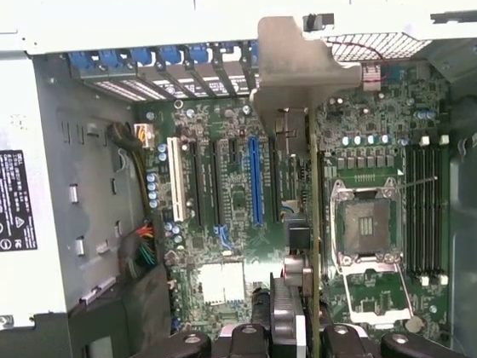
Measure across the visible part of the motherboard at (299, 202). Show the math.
Real span ≈ 31.6 cm
Opposite edges: (150, 203), (447, 202)
Span in pixels = sqrt((447 - 150)^2 + (203 - 202)^2) = 297 px
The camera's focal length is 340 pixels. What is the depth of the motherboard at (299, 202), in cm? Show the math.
Depth = focal length * real span / span in pixels = 340 * 31.6 / 297 = 36.2 cm
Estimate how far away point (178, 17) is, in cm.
19.5
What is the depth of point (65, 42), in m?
0.197
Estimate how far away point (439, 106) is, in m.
0.348
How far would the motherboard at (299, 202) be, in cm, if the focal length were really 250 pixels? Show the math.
Depth = focal length * real span / span in pixels = 250 * 31.6 / 297 = 26.6 cm
